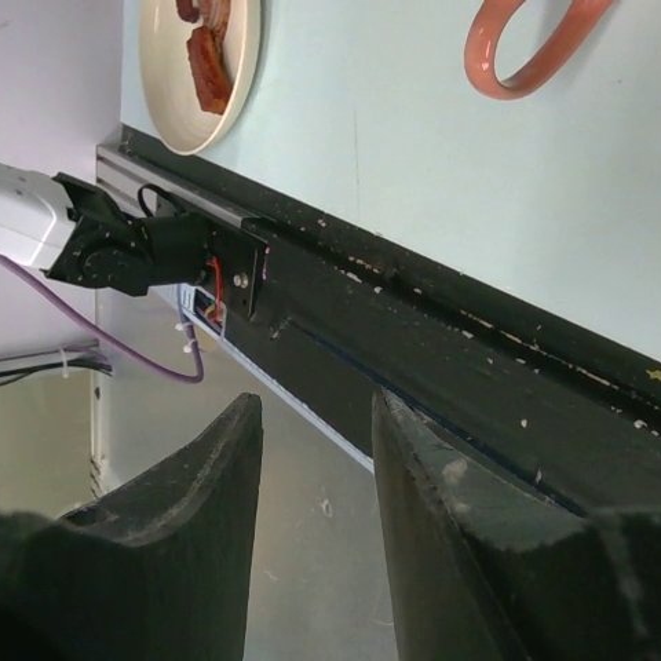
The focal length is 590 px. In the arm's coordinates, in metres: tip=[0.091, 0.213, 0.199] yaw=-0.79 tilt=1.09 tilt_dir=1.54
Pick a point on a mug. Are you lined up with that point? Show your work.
Mug: at (478, 48)
Spot straight below the gripper: (659, 324)
Offset right in the picture ≈ -0.036 m
Offset up in the picture ≈ 0.107 m
Picture right, in the arm's axes = (cos(yaw), sin(yaw)) = (cos(-0.79), sin(-0.79)) = (0.704, -0.710)
Picture up, in the arm's axes = (-sin(yaw), cos(yaw)) = (0.710, 0.704)
Move = offset right × picture right + offset up × picture up = -0.036 × (0.704, -0.710) + 0.107 × (0.710, 0.704) = (0.051, 0.101) m
Target = tip + move = (0.091, 0.213) + (0.051, 0.101) = (0.142, 0.314) m
Distance to move = √(0.051² + 0.101²) = 0.113 m
Lined up (within 0.02 m)? 0.113 ≥ 0.02, so no
